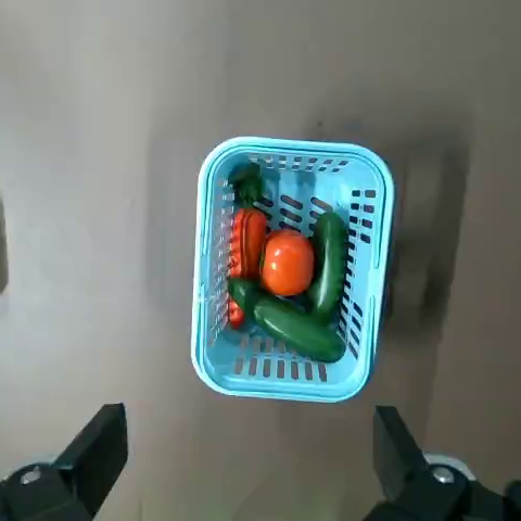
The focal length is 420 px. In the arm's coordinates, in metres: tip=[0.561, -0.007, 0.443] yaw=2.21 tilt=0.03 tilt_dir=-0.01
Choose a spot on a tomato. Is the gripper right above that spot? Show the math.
Tomato: pixel (288, 263)
Where the gripper would land: (276, 265)
Error right in the picture: about 0.014 m
Error up in the picture: about 0.002 m
Picture right, in the arm's axes = (cos(yaw), sin(yaw)) = (cos(2.21), sin(2.21)) = (-0.597, 0.803)
Picture up, in the arm's axes = (-sin(yaw), cos(yaw)) = (-0.803, -0.597)
Move = error right * picture right + error up * picture up = 0.014 * (-0.597, 0.803) + 0.002 * (-0.803, -0.597) = (-0.010, 0.010) m
Goal = tip + move = (0.561, -0.007) + (-0.010, 0.010) = (0.551, 0.003) m
Length of the move = sqrt((-0.010)^2 + 0.010^2) = 0.014 m
Lined up (within 0.02 m)? 0.014 < 0.02, so yes
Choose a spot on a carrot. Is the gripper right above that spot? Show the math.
Carrot: pixel (244, 249)
Where the gripper would land: (276, 265)
Error right in the picture: about -0.042 m
Error up in the picture: about 0.015 m
Picture right, in the arm's axes = (cos(yaw), sin(yaw)) = (cos(2.21), sin(2.21)) = (-0.597, 0.803)
Picture up, in the arm's axes = (-sin(yaw), cos(yaw)) = (-0.803, -0.597)
Move = error right * picture right + error up * picture up = -0.042 * (-0.597, 0.803) + 0.015 * (-0.803, -0.597) = (0.013, -0.043) m
Goal = tip + move = (0.561, -0.007) + (0.013, -0.043) = (0.574, -0.050) m
Length of the move = sqrt(0.013^2 + (-0.043)^2) = 0.045 m
Lined up (within 0.02 m)? 0.045 >= 0.02, so no
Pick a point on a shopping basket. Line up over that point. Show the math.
Shopping basket: pixel (212, 377)
Where the gripper would land: (276, 265)
Error right in the picture: about -0.070 m
Error up in the picture: about -0.115 m
Picture right, in the arm's axes = (cos(yaw), sin(yaw)) = (cos(2.21), sin(2.21)) = (-0.597, 0.803)
Picture up, in the arm's axes = (-sin(yaw), cos(yaw)) = (-0.803, -0.597)
Move = error right * picture right + error up * picture up = -0.070 * (-0.597, 0.803) + (-0.115) * (-0.803, -0.597) = (0.134, 0.012) m
Goal = tip + move = (0.561, -0.007) + (0.134, 0.012) = (0.695, 0.005) m
Length of the move = sqrt(0.134^2 + 0.012^2) = 0.135 m
Lined up already (within 0.02 m)? 0.135 >= 0.02, so no
